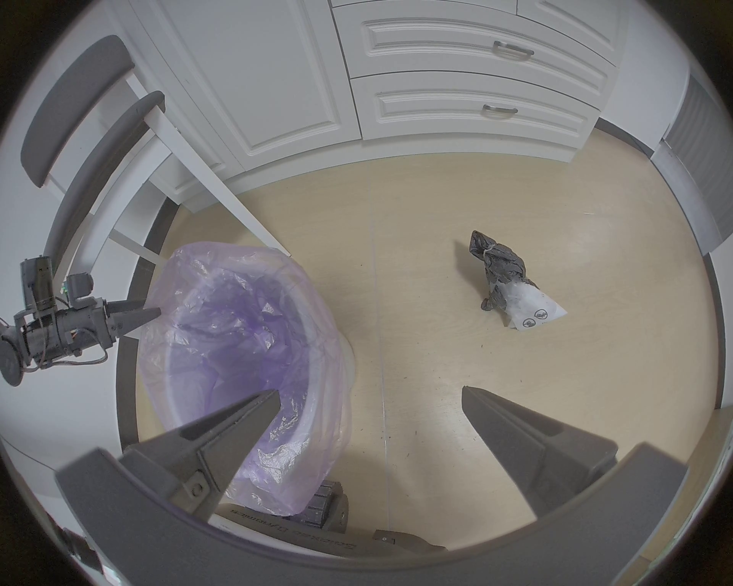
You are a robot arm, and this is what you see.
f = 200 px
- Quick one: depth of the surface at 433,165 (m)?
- Roughly 0.524 metres.
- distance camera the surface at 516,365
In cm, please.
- Roughly 32.0 centimetres.
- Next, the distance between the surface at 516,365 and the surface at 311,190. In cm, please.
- Roughly 70.3 centimetres.
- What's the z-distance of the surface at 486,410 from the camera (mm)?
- Roughly 68 millimetres.
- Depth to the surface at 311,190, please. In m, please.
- Roughly 0.566 metres.
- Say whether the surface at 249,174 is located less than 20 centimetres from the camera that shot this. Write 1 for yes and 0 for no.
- 0
